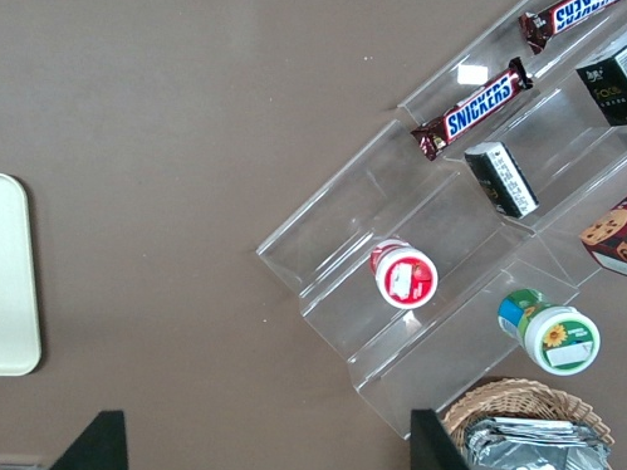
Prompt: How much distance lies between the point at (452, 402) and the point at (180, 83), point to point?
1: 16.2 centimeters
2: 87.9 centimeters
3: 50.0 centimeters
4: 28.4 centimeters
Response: 3

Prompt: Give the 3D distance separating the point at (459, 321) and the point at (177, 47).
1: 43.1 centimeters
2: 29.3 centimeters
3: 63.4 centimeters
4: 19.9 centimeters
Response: 1

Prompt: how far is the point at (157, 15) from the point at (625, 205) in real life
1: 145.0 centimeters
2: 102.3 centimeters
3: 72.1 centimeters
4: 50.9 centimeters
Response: 4

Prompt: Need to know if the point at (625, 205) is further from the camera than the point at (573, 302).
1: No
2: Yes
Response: 1

